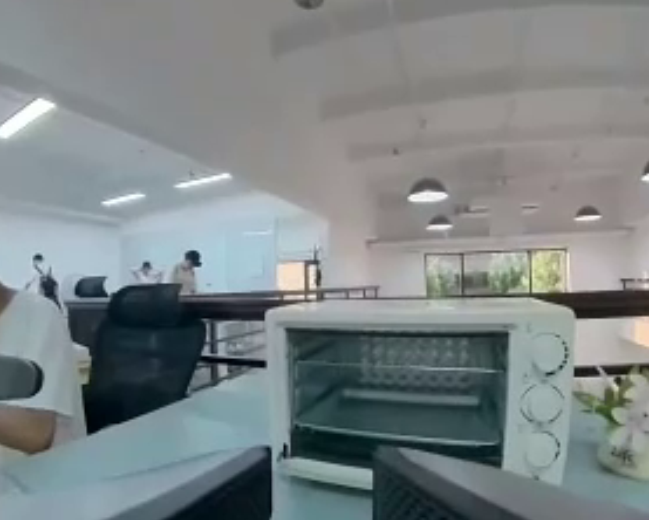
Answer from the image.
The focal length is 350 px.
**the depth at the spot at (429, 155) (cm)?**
537.2 centimetres

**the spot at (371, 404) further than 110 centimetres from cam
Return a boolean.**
False

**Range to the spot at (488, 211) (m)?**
5.835 metres

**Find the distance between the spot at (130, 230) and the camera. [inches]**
236.4 inches

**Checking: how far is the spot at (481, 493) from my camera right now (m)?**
0.068 metres

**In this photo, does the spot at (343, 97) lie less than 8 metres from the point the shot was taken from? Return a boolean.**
True

